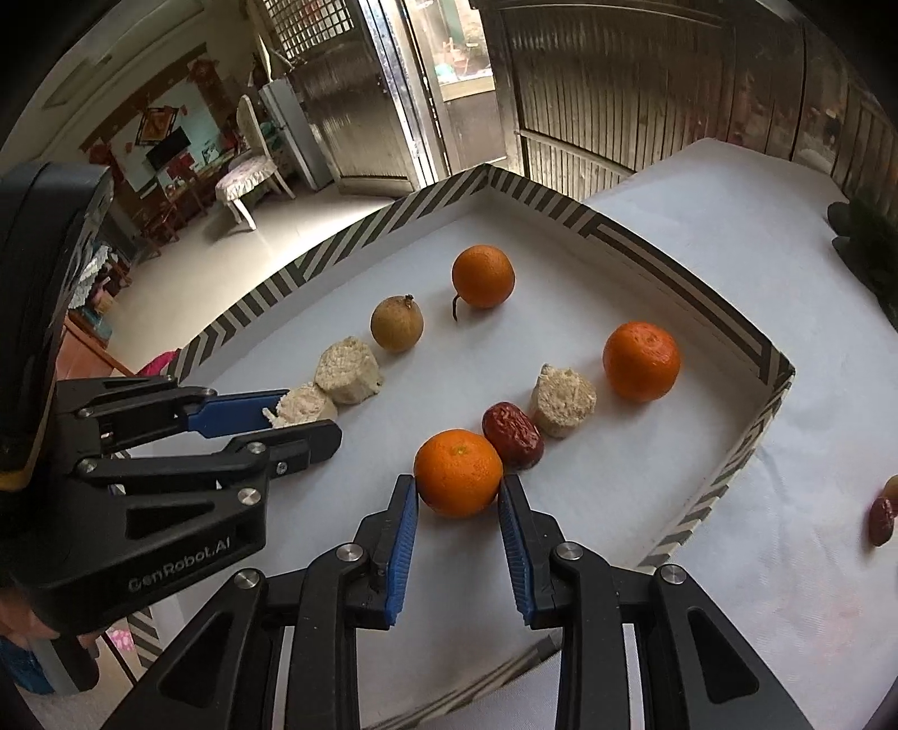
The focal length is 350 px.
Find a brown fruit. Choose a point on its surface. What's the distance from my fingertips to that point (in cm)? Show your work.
Where the fingertips would meet: pixel (453, 493), depth ≈ 12.9 cm
Brown fruit: pixel (512, 434), depth ≈ 12.4 cm
Forward = object depth - fingertip depth = 12.4 - 12.9 = -0.5 cm
Right of the fingertips ≈ 2.1 cm
Down from the fingertips ≈ -2.3 cm
Straight-line distance = √(forward² + right² + down²) = √((-0.5)² + 2.1² + (-2.3)²) = 3.2 cm
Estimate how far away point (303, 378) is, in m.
0.179
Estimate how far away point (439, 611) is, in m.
0.112
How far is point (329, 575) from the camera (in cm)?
6.8
